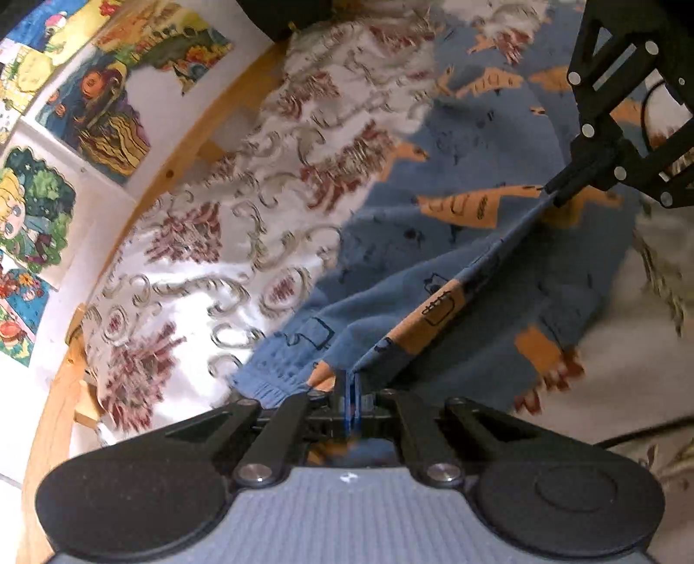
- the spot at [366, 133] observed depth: 41.1 centimetres
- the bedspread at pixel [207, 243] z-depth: 47.2 centimetres
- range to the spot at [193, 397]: 24.0 centimetres
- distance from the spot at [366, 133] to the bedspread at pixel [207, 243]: 29.5 centimetres
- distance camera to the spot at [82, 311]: 55.3 centimetres
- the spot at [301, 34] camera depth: 60.9 centimetres
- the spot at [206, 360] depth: 27.6 centimetres
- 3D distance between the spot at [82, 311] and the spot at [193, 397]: 58.2 centimetres
